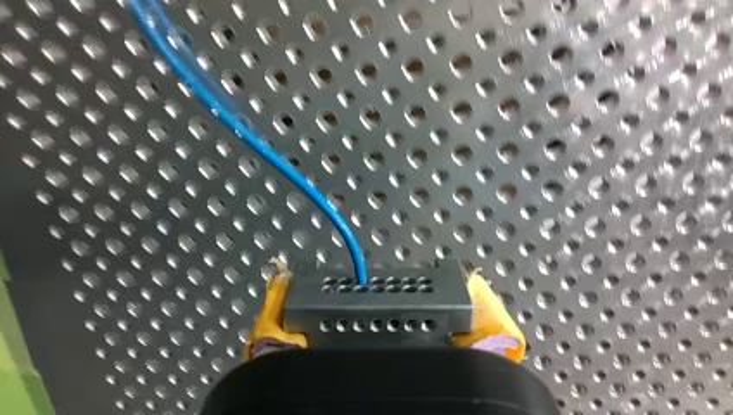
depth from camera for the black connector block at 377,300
4.8 inches
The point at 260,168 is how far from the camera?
9.8 inches
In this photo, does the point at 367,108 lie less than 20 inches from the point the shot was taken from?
yes
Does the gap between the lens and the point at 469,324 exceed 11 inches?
no
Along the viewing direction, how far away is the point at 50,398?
12.9 inches
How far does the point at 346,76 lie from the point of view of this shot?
8.9 inches
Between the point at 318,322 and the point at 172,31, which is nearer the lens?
the point at 318,322
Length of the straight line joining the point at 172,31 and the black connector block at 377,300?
6.6 inches
